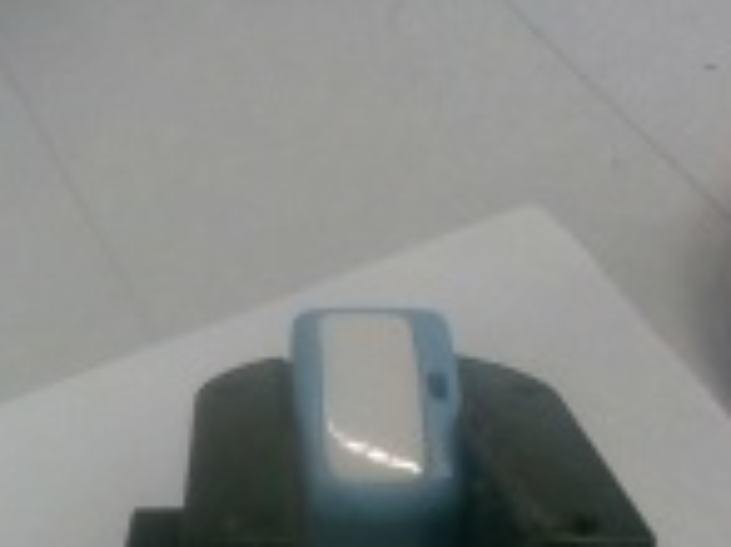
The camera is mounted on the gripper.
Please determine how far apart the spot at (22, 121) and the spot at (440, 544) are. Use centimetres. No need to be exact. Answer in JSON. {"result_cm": 13}
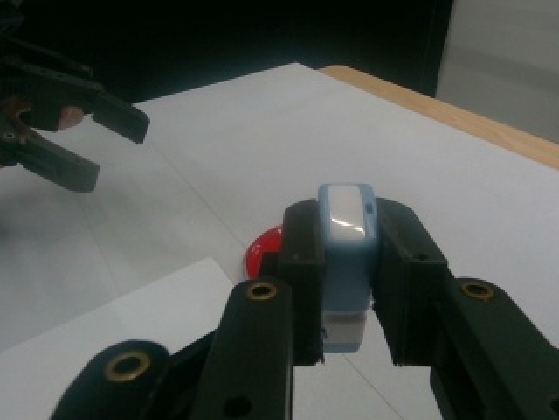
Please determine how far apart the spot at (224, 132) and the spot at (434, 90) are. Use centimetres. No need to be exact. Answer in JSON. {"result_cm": 160}
